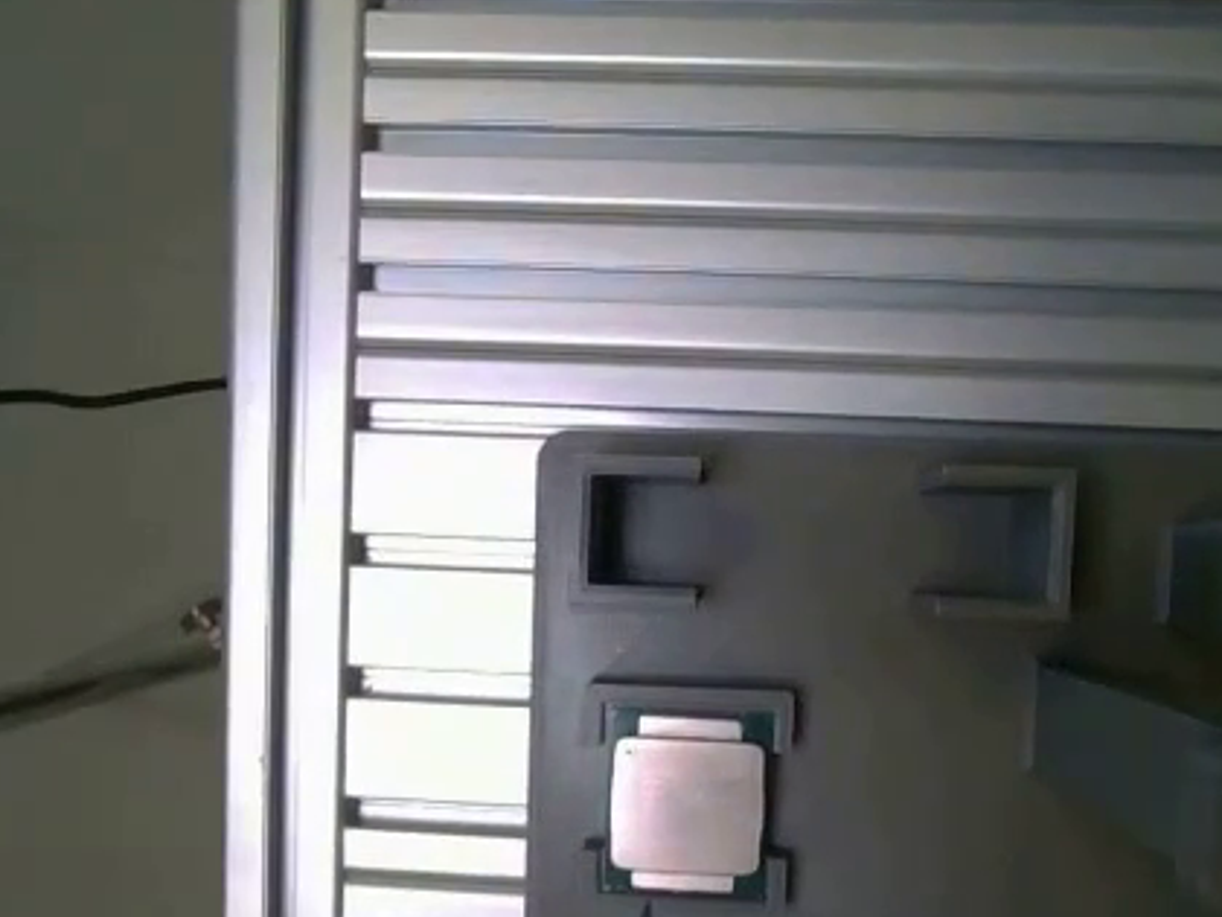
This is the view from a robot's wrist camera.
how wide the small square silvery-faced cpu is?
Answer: My estimate is 4.2 cm.
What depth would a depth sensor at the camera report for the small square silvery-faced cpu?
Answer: Close to 31.8 cm.
